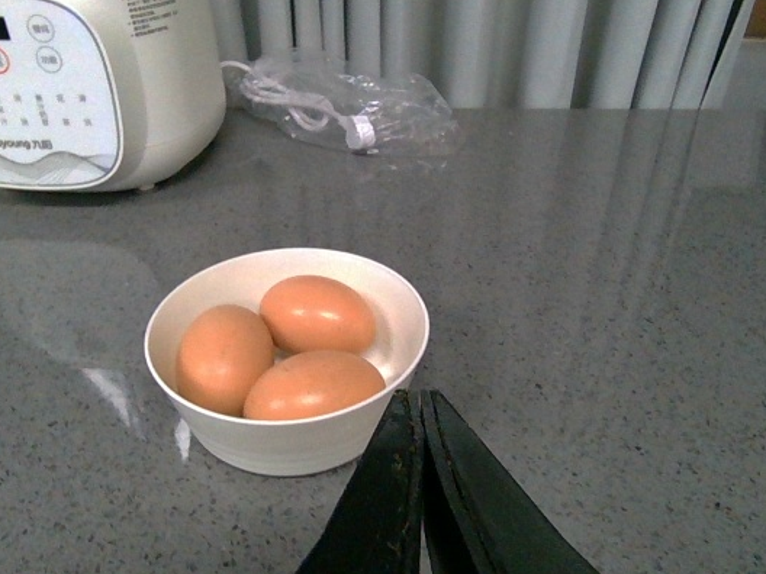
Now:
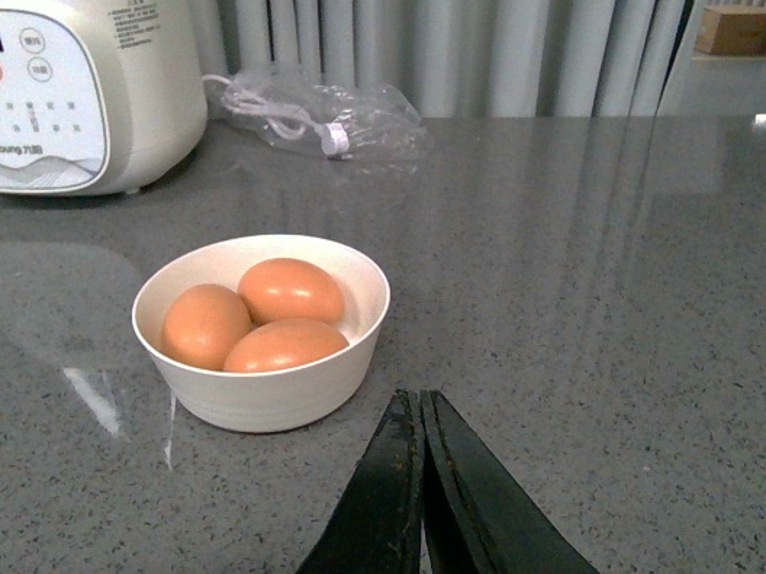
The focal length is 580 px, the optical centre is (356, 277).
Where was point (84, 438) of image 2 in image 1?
[92, 476]
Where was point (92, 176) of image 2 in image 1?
[104, 172]
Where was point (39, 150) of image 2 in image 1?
[49, 144]
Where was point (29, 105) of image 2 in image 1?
[38, 97]
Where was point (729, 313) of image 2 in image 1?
out of view
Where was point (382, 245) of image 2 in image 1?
[412, 253]
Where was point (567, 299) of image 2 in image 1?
[616, 320]
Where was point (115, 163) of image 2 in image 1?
[128, 159]
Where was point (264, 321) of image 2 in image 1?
[289, 346]
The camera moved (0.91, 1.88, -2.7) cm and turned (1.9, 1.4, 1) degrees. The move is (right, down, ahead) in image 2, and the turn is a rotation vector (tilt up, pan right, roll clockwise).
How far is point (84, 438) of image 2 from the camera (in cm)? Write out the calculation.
Same point in image 1: (92, 476)
Lens distortion: small
Without the rotation = (92, 476) rotated by (-1.9, -1.4, -1) degrees = (75, 505)
Parallax in y = 505 - 438 = 67 px
Pixels from centre = 505 - 277 = 228 px
Depth = (focal length * move down - pixels from centre * move ahead) / parallax = (580 * 1.88 - 228 * (-2.7)) / 67 = (1090.4 - (-615.6)) / 67 = 1706 / 67 = 25.5 cm
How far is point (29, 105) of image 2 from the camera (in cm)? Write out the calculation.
Same point in image 1: (38, 97)
Lens distortion: small
Without the rotation = (38, 97) rotated by (-1.9, -1.4, -1) degrees = (20, 121)
Parallax in y = 121 - 105 = 16 px
Pixels from centre = 121 - 277 = -156 px
Depth = (focal length * move down - pixels from centre * move ahead) / parallax = (580 * 1.88 - (-156) * (-2.7)) / 16 = (1090.4 - 421.2) / 16 = 669.2 / 16 = 41.8 cm
